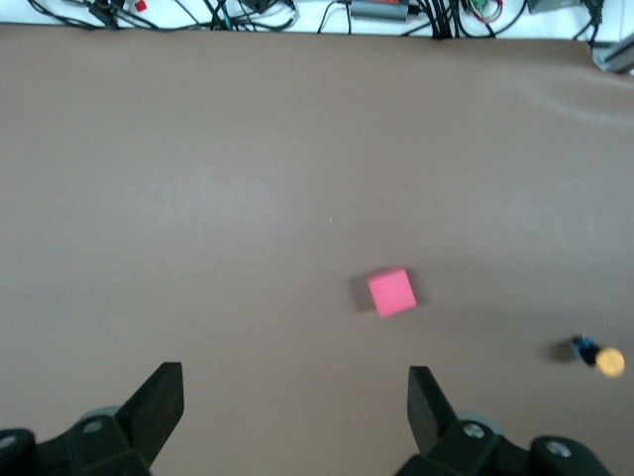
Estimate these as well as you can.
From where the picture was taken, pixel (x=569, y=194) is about 25.0 in away.
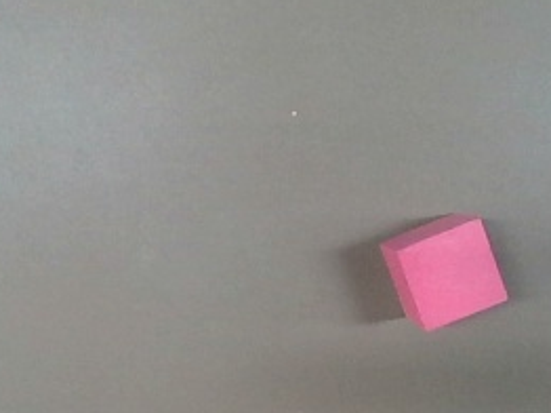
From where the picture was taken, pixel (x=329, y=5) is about 23.5 in away.
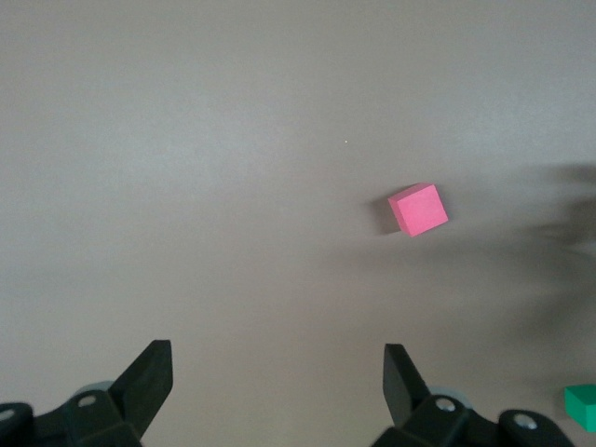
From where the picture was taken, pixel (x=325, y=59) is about 21.8 in away.
